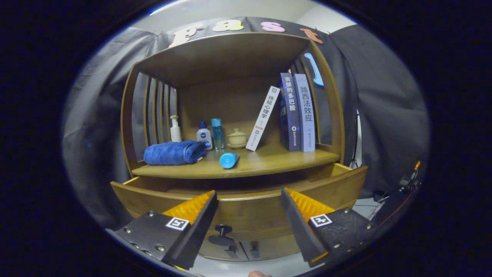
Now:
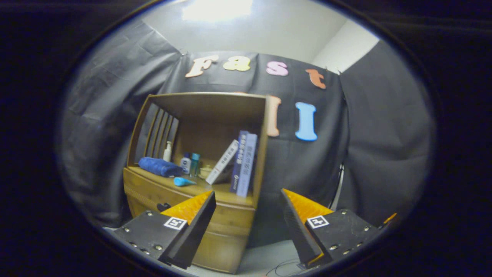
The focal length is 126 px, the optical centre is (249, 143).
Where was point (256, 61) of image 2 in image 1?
[247, 22]
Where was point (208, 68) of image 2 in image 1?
[194, 34]
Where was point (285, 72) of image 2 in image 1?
[282, 29]
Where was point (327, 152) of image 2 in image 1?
[345, 99]
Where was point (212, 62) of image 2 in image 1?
[197, 29]
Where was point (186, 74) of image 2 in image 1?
[169, 45]
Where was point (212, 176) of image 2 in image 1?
[254, 139]
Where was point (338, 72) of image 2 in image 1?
[327, 32]
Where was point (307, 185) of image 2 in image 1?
hidden
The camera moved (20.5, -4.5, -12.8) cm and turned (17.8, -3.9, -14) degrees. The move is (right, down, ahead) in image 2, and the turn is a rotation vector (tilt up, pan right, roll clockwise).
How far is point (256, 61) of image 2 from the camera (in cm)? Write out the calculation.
In image 1: (247, 22)
Lens distortion: too large to triangulate
Depth by eye ~ 95.6 cm
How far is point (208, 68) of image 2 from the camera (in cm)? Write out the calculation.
In image 1: (194, 34)
Lens distortion: too large to triangulate
Depth by eye ~ 91.8 cm
